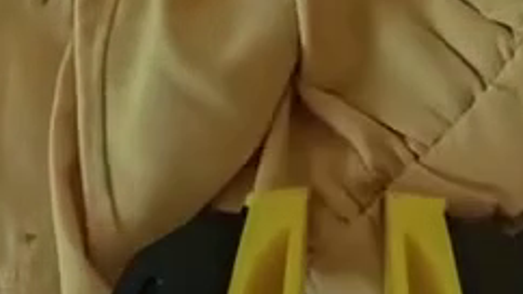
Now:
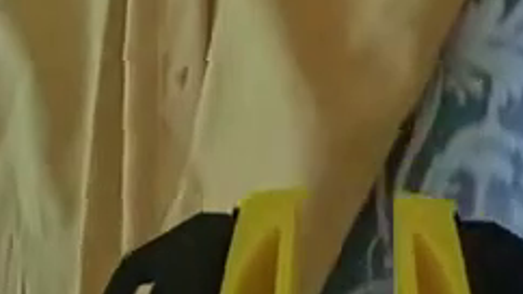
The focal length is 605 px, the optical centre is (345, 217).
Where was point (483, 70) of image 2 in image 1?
out of view
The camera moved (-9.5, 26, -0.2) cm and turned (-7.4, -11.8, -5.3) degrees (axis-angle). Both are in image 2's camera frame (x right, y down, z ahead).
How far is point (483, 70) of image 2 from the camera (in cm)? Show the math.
In image 1: out of view, so can't triangulate
Depth ≈ 26.3 cm
